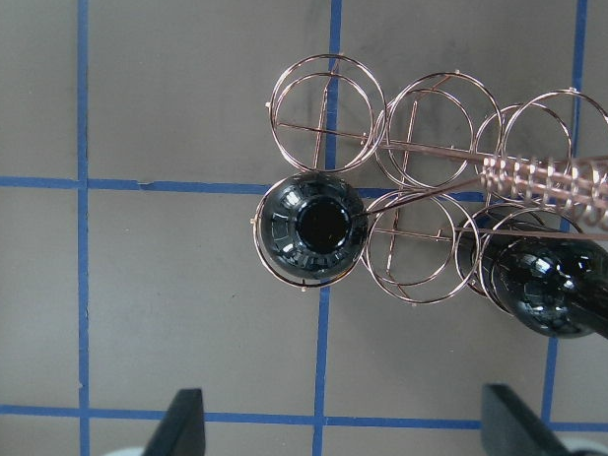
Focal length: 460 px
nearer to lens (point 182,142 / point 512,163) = point 512,163
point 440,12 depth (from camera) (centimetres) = 43
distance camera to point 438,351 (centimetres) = 47
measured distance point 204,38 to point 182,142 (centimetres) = 10
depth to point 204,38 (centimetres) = 44
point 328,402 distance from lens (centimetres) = 48
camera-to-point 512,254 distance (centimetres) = 32
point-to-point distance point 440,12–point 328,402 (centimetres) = 41
